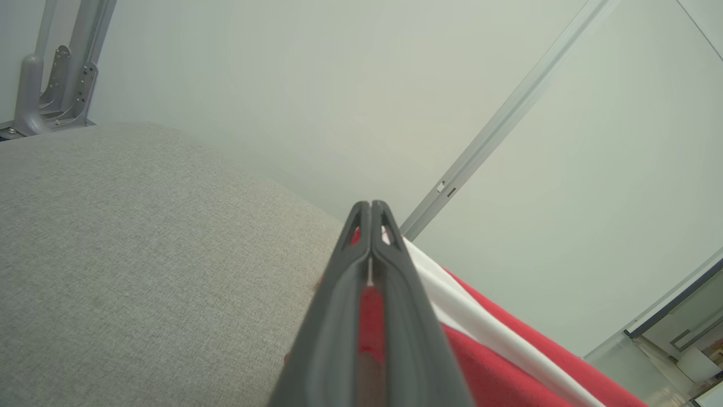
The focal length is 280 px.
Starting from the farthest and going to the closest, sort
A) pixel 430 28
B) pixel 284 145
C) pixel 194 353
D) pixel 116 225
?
1. pixel 284 145
2. pixel 430 28
3. pixel 116 225
4. pixel 194 353

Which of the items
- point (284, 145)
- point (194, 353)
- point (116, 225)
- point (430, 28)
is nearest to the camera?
point (194, 353)

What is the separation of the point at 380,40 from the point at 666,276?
1240 mm

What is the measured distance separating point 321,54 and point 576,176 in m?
0.775

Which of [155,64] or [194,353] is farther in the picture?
[155,64]

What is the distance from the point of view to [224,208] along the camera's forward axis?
344 millimetres

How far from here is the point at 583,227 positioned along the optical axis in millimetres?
832

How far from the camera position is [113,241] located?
0.230m

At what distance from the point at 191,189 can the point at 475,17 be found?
666mm

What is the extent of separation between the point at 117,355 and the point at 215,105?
25.82 inches

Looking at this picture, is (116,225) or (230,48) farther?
(230,48)

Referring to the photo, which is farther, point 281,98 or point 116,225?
point 281,98

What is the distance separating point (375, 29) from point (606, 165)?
2.433ft

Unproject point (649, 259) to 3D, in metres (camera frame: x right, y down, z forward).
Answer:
(0.969, 0.224, 0.872)

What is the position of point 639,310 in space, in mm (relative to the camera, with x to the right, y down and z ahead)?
(1014, 429, 941)

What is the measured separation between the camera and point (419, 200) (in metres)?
0.808

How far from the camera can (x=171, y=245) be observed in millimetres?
260

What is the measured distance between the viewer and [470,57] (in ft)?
2.116

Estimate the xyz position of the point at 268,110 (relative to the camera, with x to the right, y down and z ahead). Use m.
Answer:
(-0.241, -0.214, 0.704)

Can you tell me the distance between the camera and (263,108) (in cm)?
70.3

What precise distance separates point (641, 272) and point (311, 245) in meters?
1.166

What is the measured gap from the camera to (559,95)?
2.236ft

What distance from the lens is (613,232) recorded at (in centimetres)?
83.5
